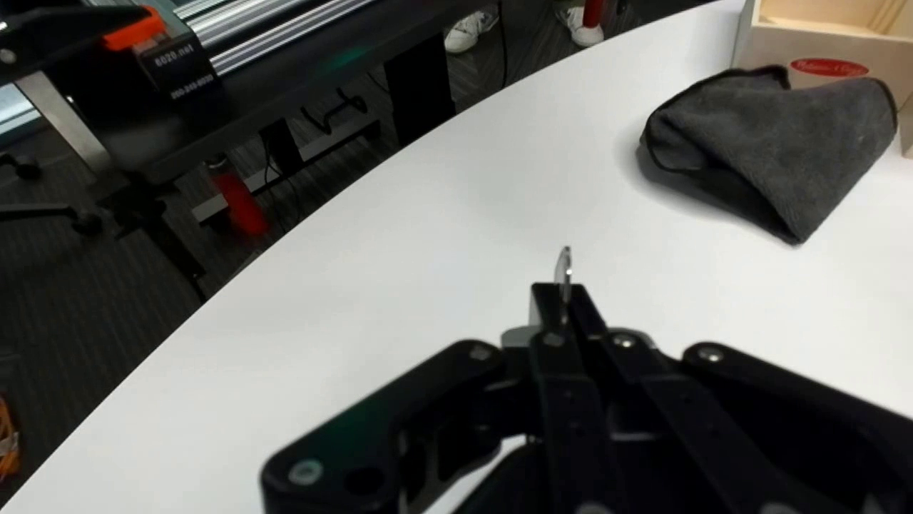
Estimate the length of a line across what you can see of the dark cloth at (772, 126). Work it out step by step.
Real span ≈ 13.4 cm
Edges: (698, 83), (860, 177)
Apparent span = √((860 − 698)² + (177 − 83)²) = 187 px
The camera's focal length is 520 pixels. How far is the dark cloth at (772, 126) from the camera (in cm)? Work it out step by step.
Depth = focal length × real span / apparent span = 520 × 13.4 / 187 = 37.3 cm
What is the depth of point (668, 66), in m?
0.490
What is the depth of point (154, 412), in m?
0.327
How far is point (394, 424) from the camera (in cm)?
9.7
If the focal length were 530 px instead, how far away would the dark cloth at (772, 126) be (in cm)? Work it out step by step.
Depth = focal length × real span / apparent span = 530 × 13.4 / 187 = 38.0 cm
